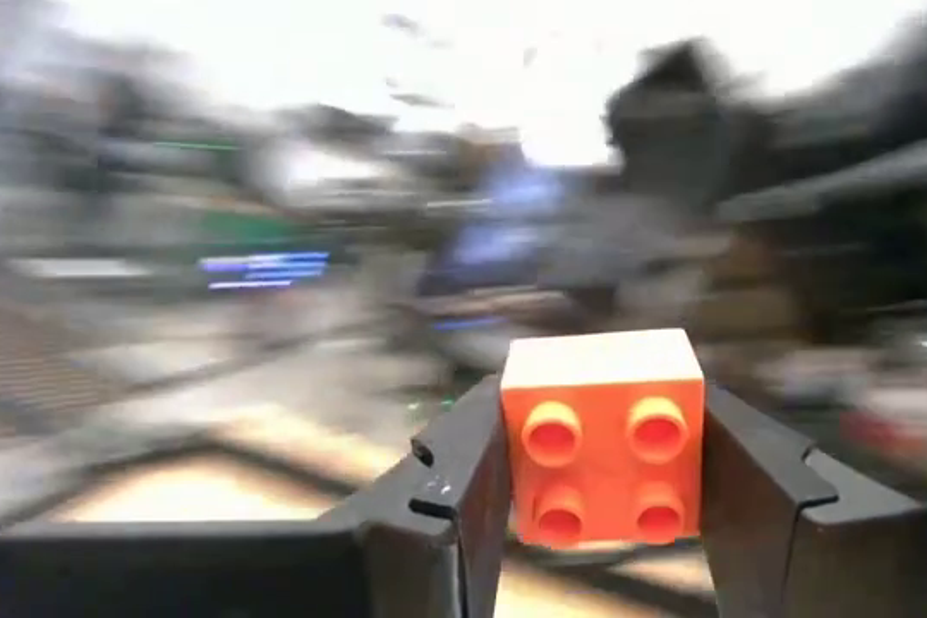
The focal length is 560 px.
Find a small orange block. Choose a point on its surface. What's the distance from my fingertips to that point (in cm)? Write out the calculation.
Where the fingertips would meet: pixel (593, 412), depth ≈ 11.0 cm
Small orange block: pixel (599, 392), depth ≈ 8.8 cm
Ahead = object depth − fingertip depth = 8.8 − 11.0 = -2.2 cm
Right of the fingertips ≈ -0.1 cm
Down from the fingertips ≈ -0.7 cm
Distance = √(ahead² + right² + down²) = √((-2.2)² + (-0.1)² + (-0.7)²) = 2.3 cm
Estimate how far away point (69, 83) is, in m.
2.805
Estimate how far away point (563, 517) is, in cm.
9.2
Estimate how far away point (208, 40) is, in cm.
288.8
